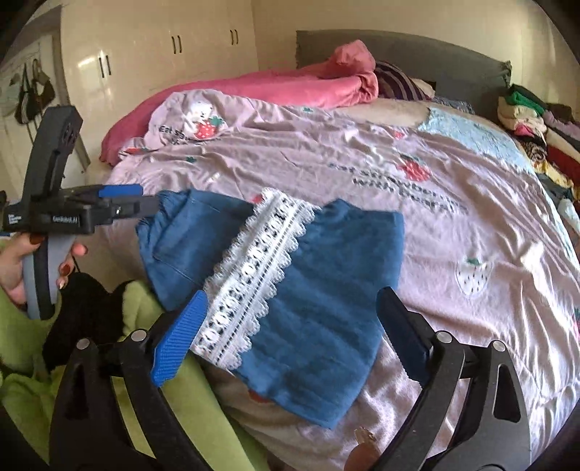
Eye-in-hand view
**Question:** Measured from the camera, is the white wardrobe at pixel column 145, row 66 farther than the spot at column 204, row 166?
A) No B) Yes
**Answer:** B

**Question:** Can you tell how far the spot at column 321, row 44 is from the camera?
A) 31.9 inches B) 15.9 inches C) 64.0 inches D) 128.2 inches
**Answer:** C

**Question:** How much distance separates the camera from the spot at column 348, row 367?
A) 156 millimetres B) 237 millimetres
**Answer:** A

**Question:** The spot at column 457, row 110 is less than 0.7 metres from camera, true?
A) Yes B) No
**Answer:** B

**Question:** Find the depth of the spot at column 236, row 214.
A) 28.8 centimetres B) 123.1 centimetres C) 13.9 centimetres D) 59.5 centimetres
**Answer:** A

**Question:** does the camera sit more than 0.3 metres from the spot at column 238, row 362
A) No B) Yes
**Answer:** A

